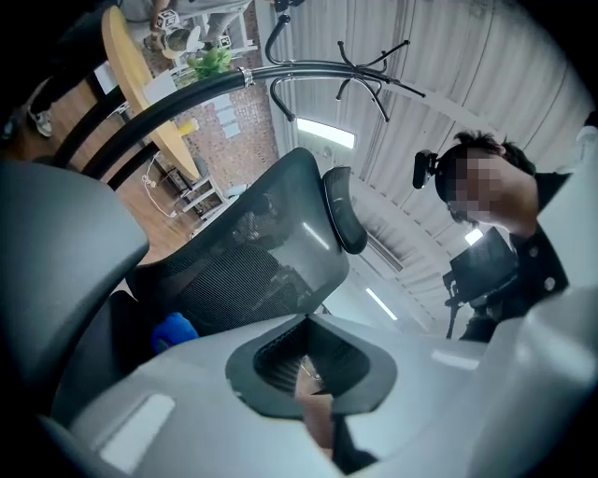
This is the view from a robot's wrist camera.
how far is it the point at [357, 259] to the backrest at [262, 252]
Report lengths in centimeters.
Around 329.9 cm, point to point.
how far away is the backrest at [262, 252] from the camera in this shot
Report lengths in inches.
11.6 in, roughly.
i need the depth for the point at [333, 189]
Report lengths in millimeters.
Looks like 402 mm.
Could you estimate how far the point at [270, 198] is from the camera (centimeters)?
I'd say 28.4 cm.
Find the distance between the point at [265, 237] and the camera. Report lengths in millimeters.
295 mm from the camera.
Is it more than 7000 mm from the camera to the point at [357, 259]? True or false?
False
